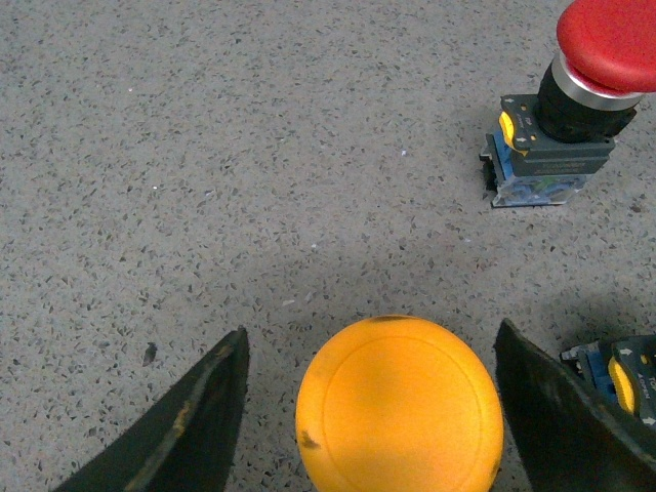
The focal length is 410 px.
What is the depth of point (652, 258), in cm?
17.0
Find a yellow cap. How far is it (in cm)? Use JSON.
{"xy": [400, 409], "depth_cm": 7.8}
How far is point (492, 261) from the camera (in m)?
0.171
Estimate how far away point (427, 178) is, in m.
0.189
